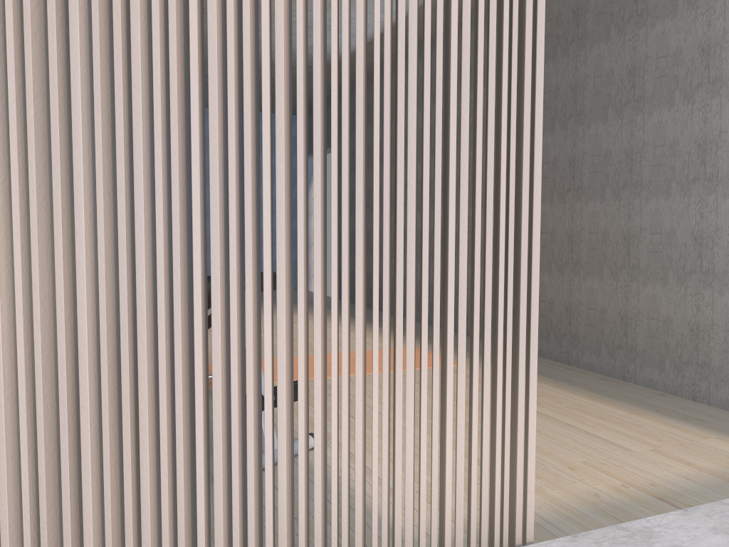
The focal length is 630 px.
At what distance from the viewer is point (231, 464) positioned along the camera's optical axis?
1106 millimetres

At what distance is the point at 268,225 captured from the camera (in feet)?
3.60

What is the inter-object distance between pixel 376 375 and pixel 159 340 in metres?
0.40

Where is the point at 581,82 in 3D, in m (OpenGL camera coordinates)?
(1.44, 1.27, -4.19)

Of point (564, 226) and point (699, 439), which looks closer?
point (699, 439)

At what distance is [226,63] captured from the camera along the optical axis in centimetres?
109

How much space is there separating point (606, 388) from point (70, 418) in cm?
335

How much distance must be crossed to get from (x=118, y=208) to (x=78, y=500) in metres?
0.48

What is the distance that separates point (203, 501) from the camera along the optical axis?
1084mm

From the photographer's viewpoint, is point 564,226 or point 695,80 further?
point 564,226

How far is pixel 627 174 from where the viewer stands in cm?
385

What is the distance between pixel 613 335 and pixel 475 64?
10.3 ft

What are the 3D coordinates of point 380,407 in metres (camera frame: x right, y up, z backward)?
(0.08, -0.70, -3.31)

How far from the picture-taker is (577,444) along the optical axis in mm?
2744

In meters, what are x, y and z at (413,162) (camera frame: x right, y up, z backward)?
(0.09, 0.21, -1.20)

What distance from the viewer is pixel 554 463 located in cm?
252

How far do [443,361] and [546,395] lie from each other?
2.48m

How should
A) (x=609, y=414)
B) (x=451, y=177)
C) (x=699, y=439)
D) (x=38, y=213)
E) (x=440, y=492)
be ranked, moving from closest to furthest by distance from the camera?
1. (x=38, y=213)
2. (x=451, y=177)
3. (x=440, y=492)
4. (x=699, y=439)
5. (x=609, y=414)

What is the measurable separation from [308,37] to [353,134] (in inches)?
78.0

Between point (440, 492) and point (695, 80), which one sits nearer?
point (440, 492)

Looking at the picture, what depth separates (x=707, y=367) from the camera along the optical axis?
11.1 feet

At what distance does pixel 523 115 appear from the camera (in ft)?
4.26

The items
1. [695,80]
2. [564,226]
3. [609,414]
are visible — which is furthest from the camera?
[564,226]
